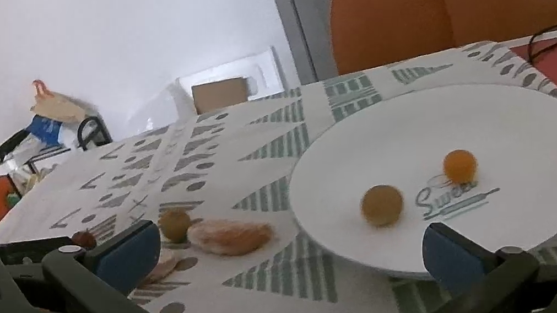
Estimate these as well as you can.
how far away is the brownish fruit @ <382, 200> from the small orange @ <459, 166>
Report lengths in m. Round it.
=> 0.06 meters
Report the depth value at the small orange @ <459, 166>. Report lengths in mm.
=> 254 millimeters
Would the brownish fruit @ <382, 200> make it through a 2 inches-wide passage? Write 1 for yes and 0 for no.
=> 1
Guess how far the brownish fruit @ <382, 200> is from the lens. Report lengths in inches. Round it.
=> 10 inches
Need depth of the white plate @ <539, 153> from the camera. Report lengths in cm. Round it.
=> 24 centimeters
